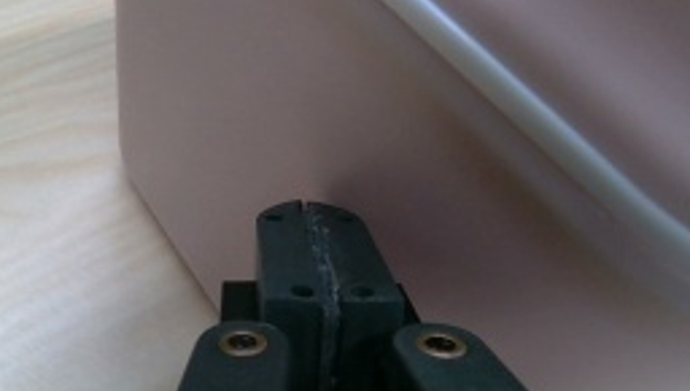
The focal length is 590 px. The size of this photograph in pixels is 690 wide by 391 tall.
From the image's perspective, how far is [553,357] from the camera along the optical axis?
0.279 ft

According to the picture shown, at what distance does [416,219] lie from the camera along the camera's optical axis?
9.1 cm

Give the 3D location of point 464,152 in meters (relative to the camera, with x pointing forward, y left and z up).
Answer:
(0.079, -0.015, 0.005)

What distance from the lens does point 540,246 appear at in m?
0.077

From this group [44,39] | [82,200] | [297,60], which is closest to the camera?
[297,60]

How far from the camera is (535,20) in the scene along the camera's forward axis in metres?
0.069

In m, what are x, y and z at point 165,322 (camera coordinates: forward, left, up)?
(0.171, 0.055, -0.039)

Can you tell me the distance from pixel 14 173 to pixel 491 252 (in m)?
0.167

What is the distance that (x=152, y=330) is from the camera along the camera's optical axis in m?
0.169

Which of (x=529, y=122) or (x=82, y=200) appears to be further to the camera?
(x=82, y=200)

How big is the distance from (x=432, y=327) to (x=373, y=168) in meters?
0.026

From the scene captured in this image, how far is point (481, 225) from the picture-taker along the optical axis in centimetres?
8.3

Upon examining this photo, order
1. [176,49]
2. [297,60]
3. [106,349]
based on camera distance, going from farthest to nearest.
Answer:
[106,349], [176,49], [297,60]

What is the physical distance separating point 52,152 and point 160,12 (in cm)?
9.7

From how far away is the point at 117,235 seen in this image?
0.184 meters

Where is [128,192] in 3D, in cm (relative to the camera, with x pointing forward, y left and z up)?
(19.5, 7.5, 0.1)

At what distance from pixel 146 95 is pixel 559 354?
0.124 m

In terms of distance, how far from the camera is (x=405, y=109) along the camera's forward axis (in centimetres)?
8.3

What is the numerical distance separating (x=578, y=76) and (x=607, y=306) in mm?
28

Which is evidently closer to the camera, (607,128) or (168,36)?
(607,128)

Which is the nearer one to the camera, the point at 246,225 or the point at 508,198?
the point at 508,198

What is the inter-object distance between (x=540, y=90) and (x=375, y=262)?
3.3 cm

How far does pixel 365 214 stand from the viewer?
9.8 cm
